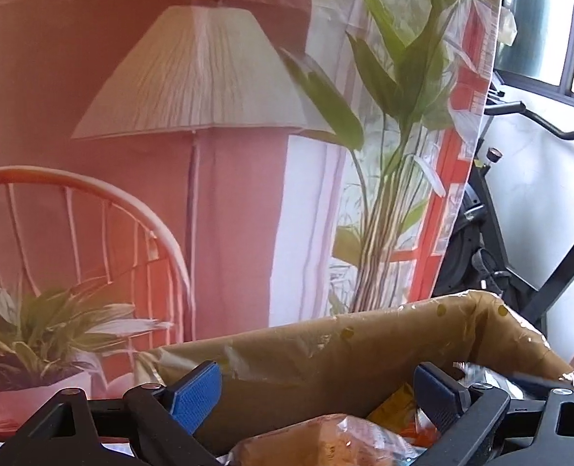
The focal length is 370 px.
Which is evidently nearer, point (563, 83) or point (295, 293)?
point (295, 293)

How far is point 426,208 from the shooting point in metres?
0.569

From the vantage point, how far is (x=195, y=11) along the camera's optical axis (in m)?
0.276

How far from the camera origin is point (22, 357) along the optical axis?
309mm

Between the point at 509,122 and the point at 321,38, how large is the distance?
122.1 centimetres

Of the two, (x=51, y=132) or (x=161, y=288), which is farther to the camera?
(x=161, y=288)

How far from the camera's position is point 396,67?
1.382 feet

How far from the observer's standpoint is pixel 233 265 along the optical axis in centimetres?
42.9

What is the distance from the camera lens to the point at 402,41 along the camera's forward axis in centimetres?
40.7

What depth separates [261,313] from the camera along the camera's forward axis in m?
0.486

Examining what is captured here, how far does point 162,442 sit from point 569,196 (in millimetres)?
1401

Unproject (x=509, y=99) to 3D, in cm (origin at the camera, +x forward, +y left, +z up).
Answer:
(123.4, -88.2, 57.9)

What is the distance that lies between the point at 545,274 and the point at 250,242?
118.8 cm

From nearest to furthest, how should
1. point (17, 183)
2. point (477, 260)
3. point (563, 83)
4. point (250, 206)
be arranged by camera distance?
point (17, 183), point (250, 206), point (477, 260), point (563, 83)

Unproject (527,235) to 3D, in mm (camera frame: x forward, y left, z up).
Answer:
(1210, -927, 15)

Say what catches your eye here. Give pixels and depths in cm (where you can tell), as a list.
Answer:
- orange pack [322, 449]
- box [371, 341]: 24.9 cm

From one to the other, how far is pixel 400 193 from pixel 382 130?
10.4 cm

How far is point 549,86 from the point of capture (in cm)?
116.1
